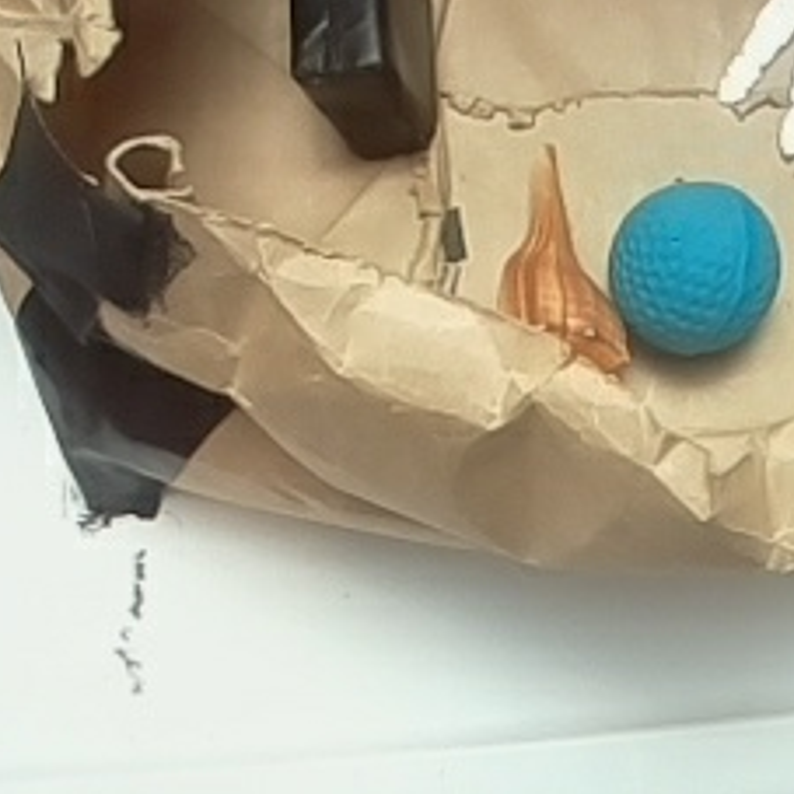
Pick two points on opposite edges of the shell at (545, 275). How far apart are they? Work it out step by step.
Real size ~ 2.2 cm
Opposite edges: (496, 295), (581, 262)
Size in the image = sqrt((581 - 496)**2 + (295 - 262)**2) = 91 px
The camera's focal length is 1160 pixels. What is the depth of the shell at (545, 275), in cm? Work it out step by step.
Depth = focal length * real size / size in the image = 1160 * 2.2 / 91 = 28.0 cm
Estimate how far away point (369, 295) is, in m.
0.190
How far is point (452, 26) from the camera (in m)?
0.304
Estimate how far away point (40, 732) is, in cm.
28.9
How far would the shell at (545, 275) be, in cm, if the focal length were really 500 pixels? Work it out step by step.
Depth = focal length * real size / size in the image = 500 * 2.2 / 91 = 12.1 cm
